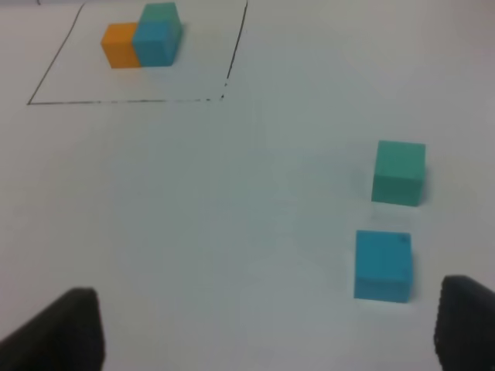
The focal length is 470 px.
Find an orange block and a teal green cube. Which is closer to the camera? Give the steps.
Orange block: pixel (117, 39), depth ≈ 56.4 cm
Teal green cube: pixel (401, 160), depth ≈ 40.0 cm
Depths: 40.0 < 56.4
Answer: teal green cube
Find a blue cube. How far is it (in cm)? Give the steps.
Position in the image: (384, 253)
Endpoints: (383, 299), (385, 231)
Size in pixels = √((385 − 383)² + (299 − 231)²) = 68 px
Actual size ≈ 5.2 cm
Distance from the camera = focal length × actual size ÷ size in pixels = 470 × 5.2 ÷ 68 = 35.9 cm
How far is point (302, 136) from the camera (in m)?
0.486
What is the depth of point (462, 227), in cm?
39.8
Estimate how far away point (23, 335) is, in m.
0.093
